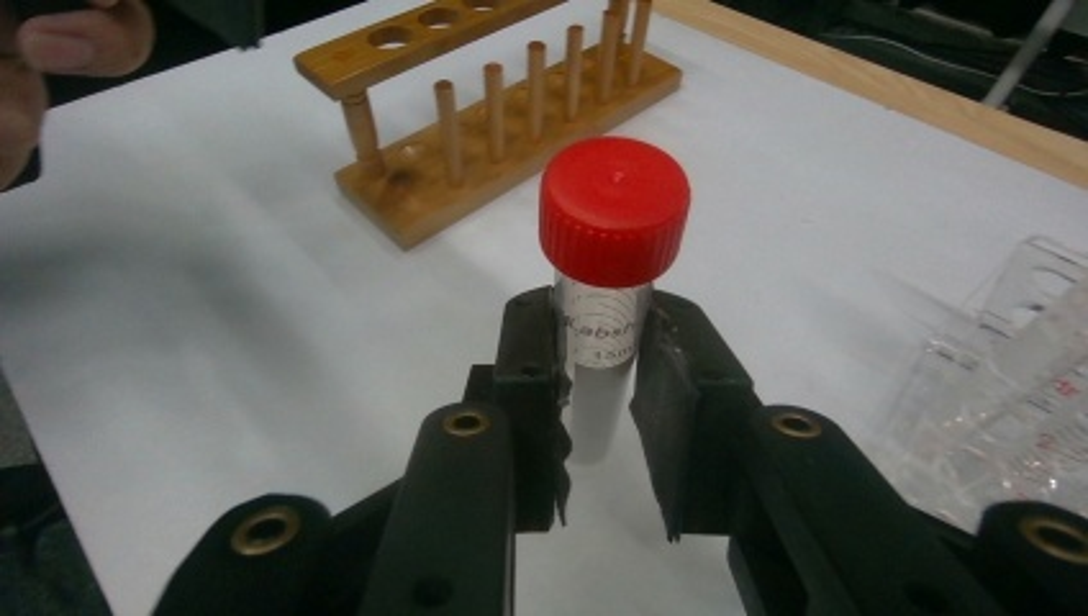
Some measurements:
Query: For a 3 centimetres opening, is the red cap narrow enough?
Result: Yes
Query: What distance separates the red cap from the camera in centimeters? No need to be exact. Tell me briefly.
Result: Estimated at 6 centimetres.
